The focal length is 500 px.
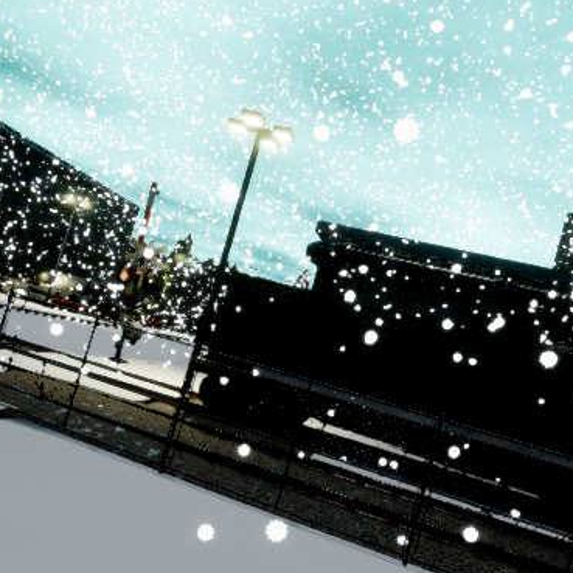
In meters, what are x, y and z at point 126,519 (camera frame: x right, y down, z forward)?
(-2.02, 2.98, 6.23)

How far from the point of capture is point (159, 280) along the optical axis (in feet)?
68.3

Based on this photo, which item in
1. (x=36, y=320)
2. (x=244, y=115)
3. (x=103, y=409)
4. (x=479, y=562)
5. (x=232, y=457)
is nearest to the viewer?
(x=479, y=562)

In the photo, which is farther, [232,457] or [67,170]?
[67,170]

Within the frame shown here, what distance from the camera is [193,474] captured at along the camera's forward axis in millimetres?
8331

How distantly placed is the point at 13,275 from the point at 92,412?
47527 mm

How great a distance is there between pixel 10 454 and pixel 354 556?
531 cm

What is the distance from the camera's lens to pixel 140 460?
27.6ft

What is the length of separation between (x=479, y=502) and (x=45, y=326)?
26.2 meters

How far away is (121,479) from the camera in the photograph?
24.7ft

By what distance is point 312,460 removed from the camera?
10649 millimetres

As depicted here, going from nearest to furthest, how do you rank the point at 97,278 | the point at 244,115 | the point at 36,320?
the point at 244,115 < the point at 36,320 < the point at 97,278

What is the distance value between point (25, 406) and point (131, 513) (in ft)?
14.4

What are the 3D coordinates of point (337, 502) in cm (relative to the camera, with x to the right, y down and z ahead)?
(90, 378, 839)

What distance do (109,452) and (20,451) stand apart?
143 centimetres

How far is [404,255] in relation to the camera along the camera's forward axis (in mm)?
31036

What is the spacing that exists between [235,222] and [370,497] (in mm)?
11260

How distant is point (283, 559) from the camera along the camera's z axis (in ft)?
19.9

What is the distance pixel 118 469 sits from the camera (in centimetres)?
790

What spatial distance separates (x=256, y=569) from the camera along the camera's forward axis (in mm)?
5678

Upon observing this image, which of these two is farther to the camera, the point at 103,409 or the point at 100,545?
the point at 103,409

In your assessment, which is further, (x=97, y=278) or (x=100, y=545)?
(x=97, y=278)

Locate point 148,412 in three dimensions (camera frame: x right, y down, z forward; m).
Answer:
(-3.26, 3.03, 11.79)
